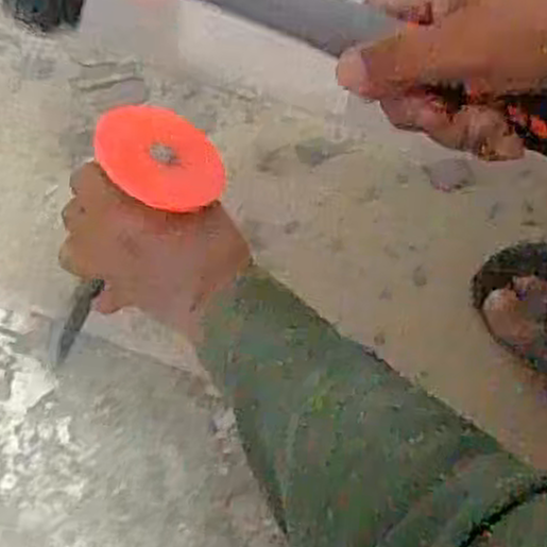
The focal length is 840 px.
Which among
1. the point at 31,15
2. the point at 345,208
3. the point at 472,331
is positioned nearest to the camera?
the point at 31,15

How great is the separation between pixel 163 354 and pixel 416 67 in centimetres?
36.3

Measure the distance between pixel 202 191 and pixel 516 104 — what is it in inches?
7.09

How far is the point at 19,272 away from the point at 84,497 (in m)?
0.200

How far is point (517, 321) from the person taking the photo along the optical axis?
0.644 metres

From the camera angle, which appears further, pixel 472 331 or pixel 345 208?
pixel 345 208

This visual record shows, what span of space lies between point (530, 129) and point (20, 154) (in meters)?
0.510

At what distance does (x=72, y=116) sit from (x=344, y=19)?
1.499ft

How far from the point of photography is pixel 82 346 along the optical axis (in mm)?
653

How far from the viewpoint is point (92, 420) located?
2.063ft

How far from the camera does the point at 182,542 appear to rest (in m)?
0.585

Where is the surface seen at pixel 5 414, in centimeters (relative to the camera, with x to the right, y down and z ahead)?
(-20.3, 10.7, 62.9)

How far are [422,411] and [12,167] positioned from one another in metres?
0.520

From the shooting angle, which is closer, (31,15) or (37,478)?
(31,15)

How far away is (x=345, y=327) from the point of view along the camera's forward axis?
2.225 ft

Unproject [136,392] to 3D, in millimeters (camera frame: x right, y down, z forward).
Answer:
(-105, 91, 640)

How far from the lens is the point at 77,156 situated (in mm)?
751

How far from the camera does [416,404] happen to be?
1.118ft

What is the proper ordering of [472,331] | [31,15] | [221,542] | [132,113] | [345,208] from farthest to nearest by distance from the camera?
[345,208] → [472,331] → [221,542] → [132,113] → [31,15]

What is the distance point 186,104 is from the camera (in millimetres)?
772

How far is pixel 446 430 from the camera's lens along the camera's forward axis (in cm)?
32.5

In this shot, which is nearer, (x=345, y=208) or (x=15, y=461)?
(x=15, y=461)

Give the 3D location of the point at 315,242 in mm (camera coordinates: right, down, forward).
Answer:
(36, -27, 722)
